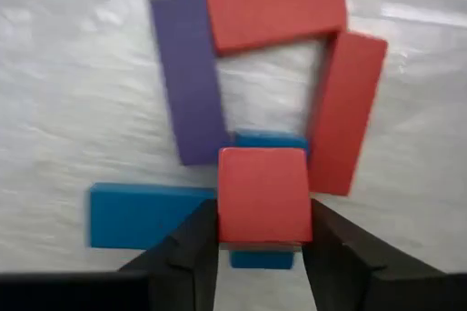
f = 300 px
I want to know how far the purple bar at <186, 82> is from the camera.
13.0 cm
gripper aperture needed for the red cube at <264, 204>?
2.9 cm
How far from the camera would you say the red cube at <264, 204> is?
9.1 cm
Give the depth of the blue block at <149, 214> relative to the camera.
14.1 cm
